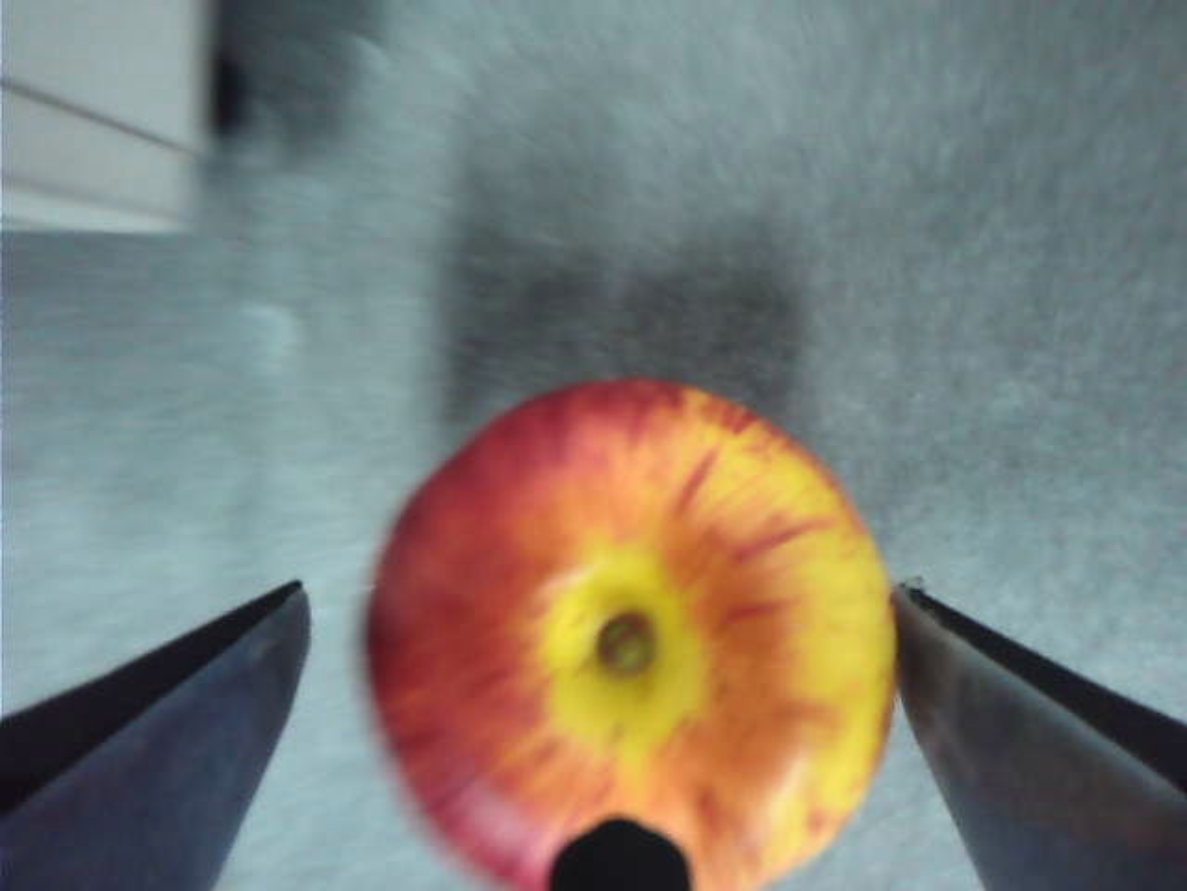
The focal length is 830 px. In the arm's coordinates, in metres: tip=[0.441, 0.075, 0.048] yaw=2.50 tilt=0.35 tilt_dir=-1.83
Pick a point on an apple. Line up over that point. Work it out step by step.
Apple: pixel (631, 650)
Where the gripper would land: (607, 604)
Offset right in the image ≈ 0.006 m
Offset up in the image ≈ 0.001 m
Image right, in the arm's axes = (cos(yaw), sin(yaw)) = (cos(2.50), sin(2.50)) = (-0.801, 0.598)
Image up, in the arm's axes = (-sin(yaw), cos(yaw)) = (-0.598, -0.801)
Move = offset right · image right + offset up · image up = 0.006 · (-0.801, 0.598) + 0.001 · (-0.598, -0.801) = (-0.005, 0.003) m
Target = tip + move = (0.441, 0.075) + (-0.005, 0.003) = (0.436, 0.078) m
Length of the move = √((-0.005)² + 0.003²) = 0.006 m
Lined up already (within 0.02 m)? 0.006 < 0.02, so yes
